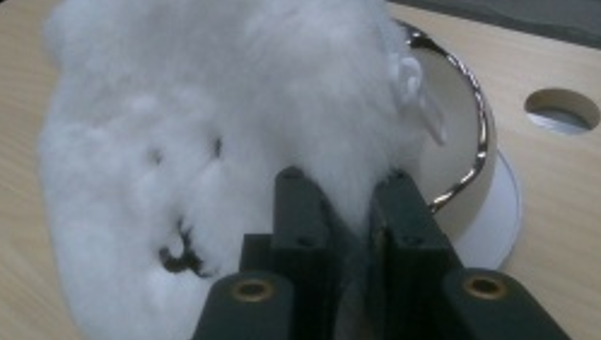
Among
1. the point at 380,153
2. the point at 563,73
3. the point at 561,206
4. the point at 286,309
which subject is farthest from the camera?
the point at 563,73

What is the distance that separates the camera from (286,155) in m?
0.103

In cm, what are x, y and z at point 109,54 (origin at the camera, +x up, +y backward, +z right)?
(3.1, -13.8, -5.1)

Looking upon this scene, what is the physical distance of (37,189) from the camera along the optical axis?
352 mm

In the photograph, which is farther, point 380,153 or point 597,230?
point 597,230

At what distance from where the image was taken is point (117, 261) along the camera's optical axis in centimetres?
13.5

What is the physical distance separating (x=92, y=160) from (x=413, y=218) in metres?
0.099

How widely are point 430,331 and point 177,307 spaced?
6.1 cm

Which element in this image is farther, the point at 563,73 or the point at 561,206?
the point at 563,73

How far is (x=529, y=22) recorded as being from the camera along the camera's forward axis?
5.012ft

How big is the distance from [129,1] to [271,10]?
0.153 ft

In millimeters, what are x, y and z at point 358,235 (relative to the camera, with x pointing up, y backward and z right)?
(-12, -94, 10)

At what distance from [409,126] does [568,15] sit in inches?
66.75

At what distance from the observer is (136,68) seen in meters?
0.135

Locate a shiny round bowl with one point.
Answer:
(464,129)

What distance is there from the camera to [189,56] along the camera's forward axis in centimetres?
12.2

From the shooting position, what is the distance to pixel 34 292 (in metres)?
0.299

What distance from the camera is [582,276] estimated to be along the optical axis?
0.280 metres
